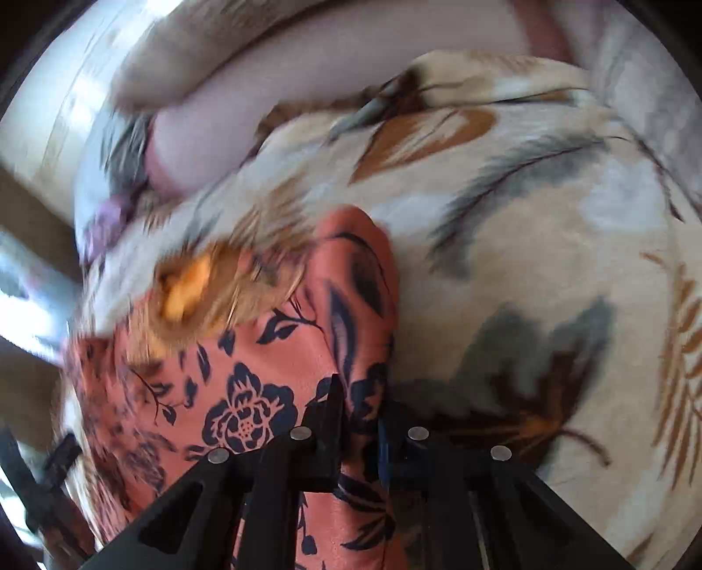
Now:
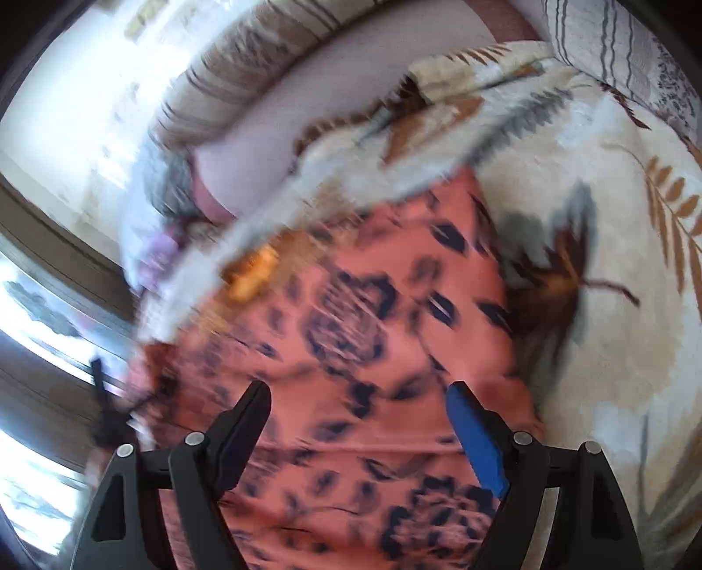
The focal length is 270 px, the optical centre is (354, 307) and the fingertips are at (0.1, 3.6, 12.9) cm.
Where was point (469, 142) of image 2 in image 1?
[472, 175]
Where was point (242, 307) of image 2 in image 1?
[168, 328]
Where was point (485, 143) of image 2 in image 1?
[493, 183]
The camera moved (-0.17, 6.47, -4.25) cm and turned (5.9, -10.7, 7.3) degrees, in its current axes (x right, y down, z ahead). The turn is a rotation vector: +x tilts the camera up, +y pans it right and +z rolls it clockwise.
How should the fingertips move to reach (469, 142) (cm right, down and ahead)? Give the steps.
Same point in image 1: (472, 175)
Lens distortion: too large to triangulate
Estimated depth ≈ 21.1 cm
Right of the camera ≈ 11.3 cm
Down from the camera ≈ -16.3 cm
From the fingertips = (right, down, depth) - fingertips = (11.3, -16.3, 21.1) - (0.1, 3.6, 12.9) = (11.2, -19.9, 8.2) cm
If I closed now, would that point be between the fingertips? no
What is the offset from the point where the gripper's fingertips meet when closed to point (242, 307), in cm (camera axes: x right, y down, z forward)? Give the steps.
Same point in image 1: (168, 328)
Lens distortion: too large to triangulate
Estimated depth ≈ 29.7 cm
Right of the camera ≈ -13.2 cm
Down from the camera ≈ 0.0 cm
From the fingertips = (right, down, depth) - fingertips = (-13.2, 0.0, 29.7) - (0.1, 3.6, 12.9) = (-13.3, -3.6, 16.8) cm
If I closed now, would that point be between the fingertips? no
